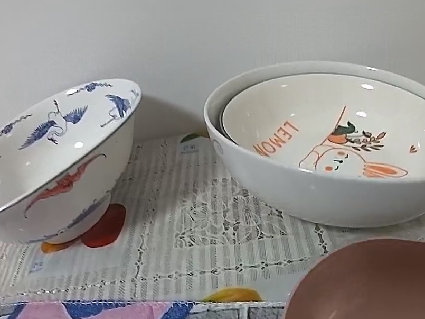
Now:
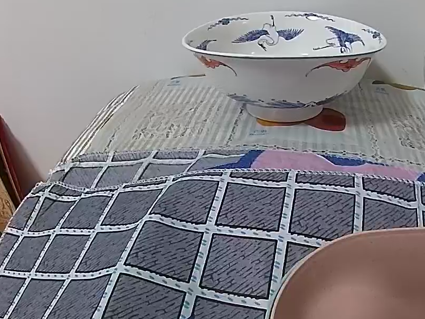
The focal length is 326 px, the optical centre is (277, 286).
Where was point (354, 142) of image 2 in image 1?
[118, 260]
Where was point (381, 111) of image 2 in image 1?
[175, 188]
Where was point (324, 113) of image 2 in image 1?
[107, 214]
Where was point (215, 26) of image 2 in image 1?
out of view
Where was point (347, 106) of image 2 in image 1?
[136, 192]
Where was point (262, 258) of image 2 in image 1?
out of view
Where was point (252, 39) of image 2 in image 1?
[40, 136]
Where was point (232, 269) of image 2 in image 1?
out of view
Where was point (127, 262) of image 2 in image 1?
out of view
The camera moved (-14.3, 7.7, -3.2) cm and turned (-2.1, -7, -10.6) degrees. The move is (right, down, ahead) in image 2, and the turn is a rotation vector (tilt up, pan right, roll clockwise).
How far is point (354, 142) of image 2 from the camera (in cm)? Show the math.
In image 1: (118, 260)
Lens distortion: too large to triangulate
Estimated depth ≈ 25.0 cm
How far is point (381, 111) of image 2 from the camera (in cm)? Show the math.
In image 1: (175, 188)
Lens distortion: too large to triangulate
Estimated depth ≈ 28.7 cm
